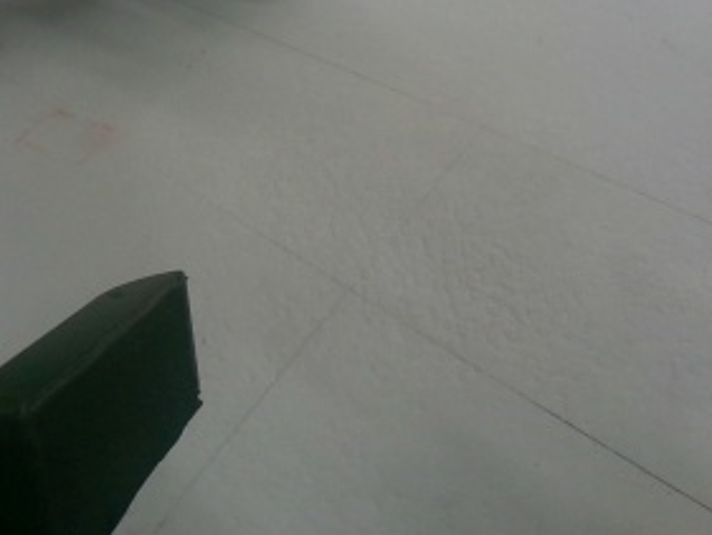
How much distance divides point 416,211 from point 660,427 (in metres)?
0.11

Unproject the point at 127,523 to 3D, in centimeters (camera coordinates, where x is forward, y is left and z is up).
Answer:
(18.1, 7.0, -8.0)

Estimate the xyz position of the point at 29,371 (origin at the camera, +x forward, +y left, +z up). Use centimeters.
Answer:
(6.6, 3.7, -1.2)

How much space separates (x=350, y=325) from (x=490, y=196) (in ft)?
0.25

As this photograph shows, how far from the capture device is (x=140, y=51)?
302 mm

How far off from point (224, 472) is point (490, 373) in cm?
9.1

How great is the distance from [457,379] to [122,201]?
16.5 centimetres

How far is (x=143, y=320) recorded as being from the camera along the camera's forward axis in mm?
78

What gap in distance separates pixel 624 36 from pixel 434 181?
0.12m

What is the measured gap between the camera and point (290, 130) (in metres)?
0.25

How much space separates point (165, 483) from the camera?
0.18m

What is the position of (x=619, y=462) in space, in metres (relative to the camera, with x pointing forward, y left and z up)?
(0.159, -0.079, -0.059)

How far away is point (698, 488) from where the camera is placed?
15.1 cm

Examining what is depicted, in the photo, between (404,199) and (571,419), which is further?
(404,199)

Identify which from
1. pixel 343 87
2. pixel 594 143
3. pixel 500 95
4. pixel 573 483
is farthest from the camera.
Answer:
pixel 343 87

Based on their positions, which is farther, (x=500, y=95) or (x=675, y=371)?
(x=500, y=95)

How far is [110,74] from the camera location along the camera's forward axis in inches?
11.68

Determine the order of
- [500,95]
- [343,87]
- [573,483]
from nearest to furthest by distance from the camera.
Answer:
[573,483]
[500,95]
[343,87]

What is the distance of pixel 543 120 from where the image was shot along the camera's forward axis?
0.752 feet

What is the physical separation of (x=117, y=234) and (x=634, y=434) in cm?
21.1

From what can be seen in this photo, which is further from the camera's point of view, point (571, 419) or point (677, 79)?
point (677, 79)

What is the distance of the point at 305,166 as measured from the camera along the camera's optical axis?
241mm

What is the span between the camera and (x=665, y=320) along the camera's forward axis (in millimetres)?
176
